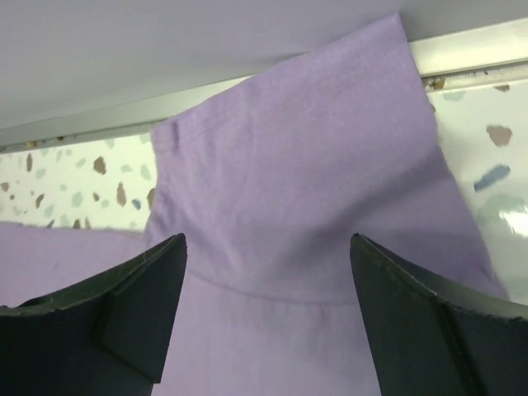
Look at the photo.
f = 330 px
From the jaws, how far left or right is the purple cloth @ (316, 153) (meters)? Right 0.028 m
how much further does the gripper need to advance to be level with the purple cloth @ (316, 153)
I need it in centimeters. 6.2 cm
